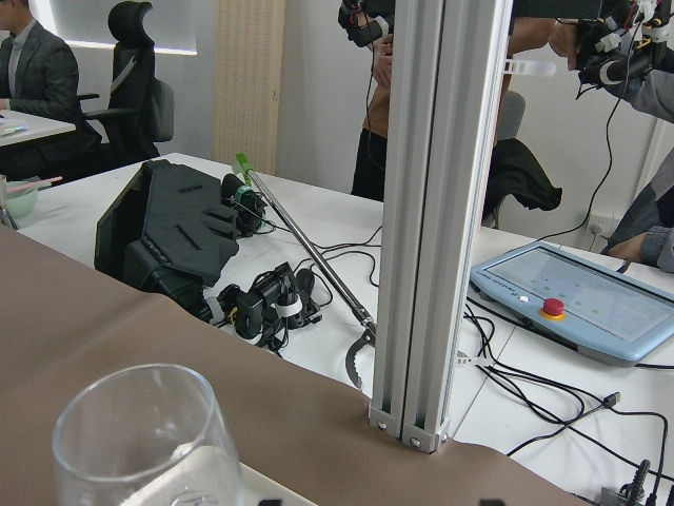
**At what distance from the camera does the spot at pixel 539,63 appear, in millimetres? A rough figure will do. Return JSON.**
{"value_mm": 292}

**Estimate how far the spot at pixel 274,127 lies from the spot at pixel 651,138 in the physical scene. (Unit: millimetres) A rough figure will do. Return JSON.**
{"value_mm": 1756}

**The spot at pixel 438,253 is how far from the camera, in millimetres? A rough figure will do. Return JSON.**
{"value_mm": 346}

